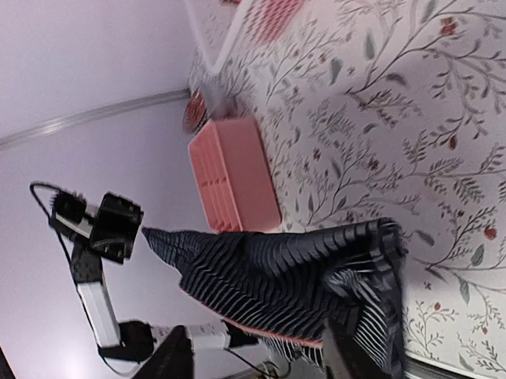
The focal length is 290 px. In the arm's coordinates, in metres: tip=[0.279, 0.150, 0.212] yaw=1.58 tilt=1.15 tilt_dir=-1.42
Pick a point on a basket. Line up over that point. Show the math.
Basket: at (262, 0)
Going straight down, the gripper lands at: (500, 191)
Gap right in the image ~ -0.234 m
Gap up in the image ~ 0.119 m
Image right, in the arm's axes = (cos(yaw), sin(yaw)) = (cos(1.58), sin(1.58)) = (-0.009, 1.000)
Image up, in the arm's axes = (-sin(yaw), cos(yaw)) = (-1.000, -0.009)
Move = gap right * image right + gap up * image up = -0.234 * (-0.009, 1.000) + 0.119 * (-1.000, -0.009) = (-0.117, -0.235) m
Target = tip + move = (0.279, 0.150) + (-0.117, -0.235) = (0.162, -0.085) m
Distance to move = sqrt((-0.117)**2 + (-0.235)**2) = 0.263 m
Lined up already (within 0.02 m)? 0.263 >= 0.02, so no
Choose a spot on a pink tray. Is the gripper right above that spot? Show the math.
Pink tray: at (226, 150)
Going straight down, the gripper lands at: (500, 191)
Gap right in the image ~ -0.393 m
Gap up in the image ~ -0.119 m (measured parallel to the ground, though from here the point appears above the landing spot)
Image right, in the arm's axes = (cos(yaw), sin(yaw)) = (cos(1.58), sin(1.58)) = (-0.009, 1.000)
Image up, in the arm's axes = (-sin(yaw), cos(yaw)) = (-1.000, -0.009)
Move = gap right * image right + gap up * image up = -0.393 * (-0.009, 1.000) + (-0.119) * (-1.000, -0.009) = (0.123, -0.392) m
Target = tip + move = (0.279, 0.150) + (0.123, -0.392) = (0.402, -0.242) m
Distance to move = sqrt(0.123**2 + (-0.392)**2) = 0.411 m
Lined up (within 0.02 m)? 0.411 >= 0.02, so no
